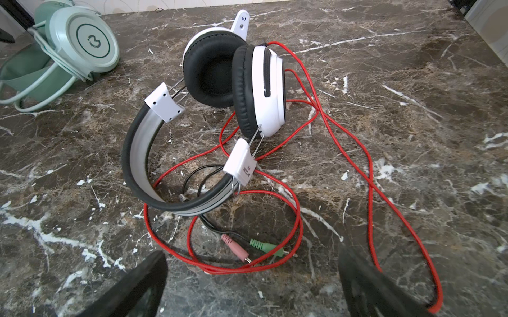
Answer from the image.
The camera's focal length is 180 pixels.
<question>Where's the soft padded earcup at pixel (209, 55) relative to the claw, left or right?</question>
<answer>left</answer>
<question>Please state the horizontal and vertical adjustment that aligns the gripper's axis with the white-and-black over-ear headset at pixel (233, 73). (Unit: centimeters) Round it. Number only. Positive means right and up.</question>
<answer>(-2, 8)</answer>
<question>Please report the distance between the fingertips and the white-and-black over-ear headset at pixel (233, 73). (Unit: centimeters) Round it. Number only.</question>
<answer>15</answer>
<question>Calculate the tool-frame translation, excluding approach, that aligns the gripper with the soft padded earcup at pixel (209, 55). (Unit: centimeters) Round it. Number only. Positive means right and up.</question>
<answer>(-5, 9)</answer>
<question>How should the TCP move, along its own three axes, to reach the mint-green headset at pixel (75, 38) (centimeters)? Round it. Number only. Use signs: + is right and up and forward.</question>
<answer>(-31, 12, 30)</answer>
